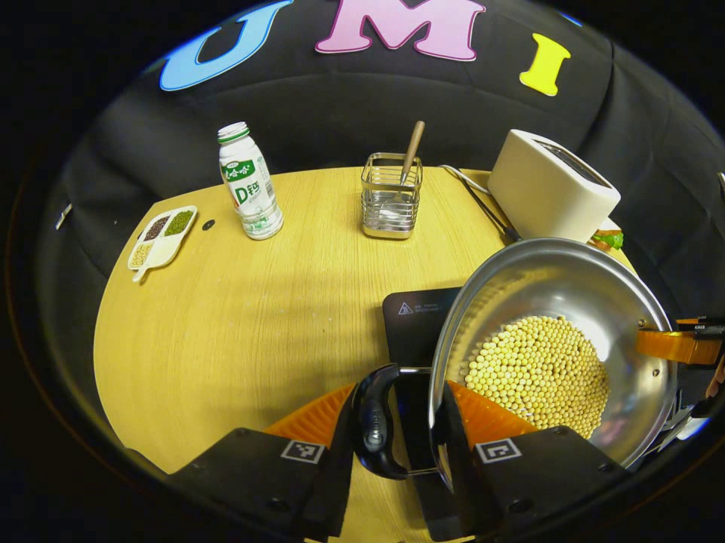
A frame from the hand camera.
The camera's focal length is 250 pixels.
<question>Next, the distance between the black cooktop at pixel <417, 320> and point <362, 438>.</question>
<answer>0.123 m.</answer>
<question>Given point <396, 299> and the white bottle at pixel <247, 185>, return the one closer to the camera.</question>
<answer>Point <396, 299>.</answer>
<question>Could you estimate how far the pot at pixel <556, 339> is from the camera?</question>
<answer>0.169 m.</answer>
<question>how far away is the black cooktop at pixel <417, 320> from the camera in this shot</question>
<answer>0.191 m.</answer>
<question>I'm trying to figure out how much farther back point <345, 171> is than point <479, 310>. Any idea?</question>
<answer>0.306 m.</answer>
